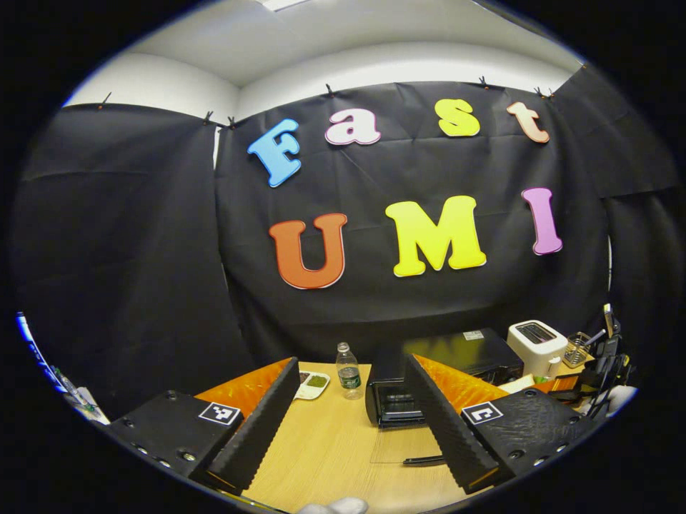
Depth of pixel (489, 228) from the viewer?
659 millimetres
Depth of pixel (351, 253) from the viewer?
762 millimetres
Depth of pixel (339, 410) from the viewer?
460 millimetres
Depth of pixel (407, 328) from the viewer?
697 millimetres
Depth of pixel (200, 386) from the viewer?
597 millimetres
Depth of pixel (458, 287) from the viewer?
667 millimetres
